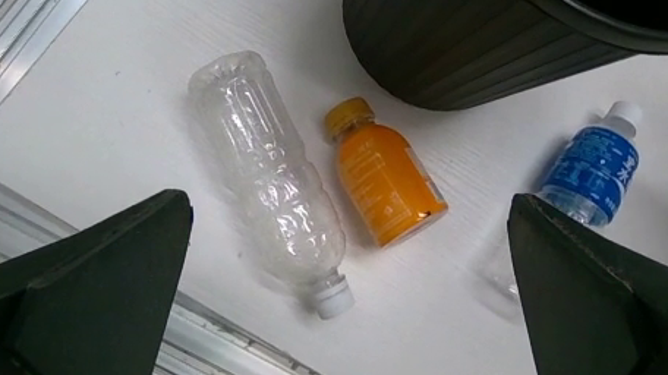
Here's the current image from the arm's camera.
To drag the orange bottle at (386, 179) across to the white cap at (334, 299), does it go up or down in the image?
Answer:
Down.
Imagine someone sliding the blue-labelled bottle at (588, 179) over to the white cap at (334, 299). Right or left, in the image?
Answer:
Left.
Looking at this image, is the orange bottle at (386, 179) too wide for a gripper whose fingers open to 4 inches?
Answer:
No.
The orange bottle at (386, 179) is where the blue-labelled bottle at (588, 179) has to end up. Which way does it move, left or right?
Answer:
Left.
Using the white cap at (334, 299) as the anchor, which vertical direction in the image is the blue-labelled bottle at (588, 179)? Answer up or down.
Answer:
Up.
